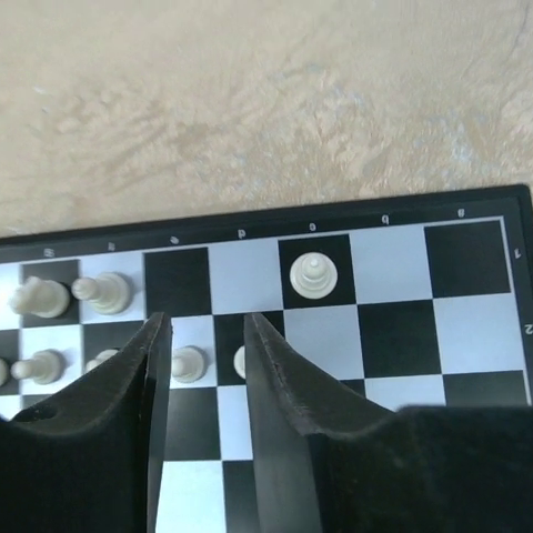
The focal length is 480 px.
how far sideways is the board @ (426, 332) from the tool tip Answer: The arm's lateral step to align the jaws with the board @ (426, 332) is 92 mm to the right.
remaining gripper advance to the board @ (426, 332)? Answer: The forward distance from the fingertips along the tool axis to the board @ (426, 332) is 26 mm.
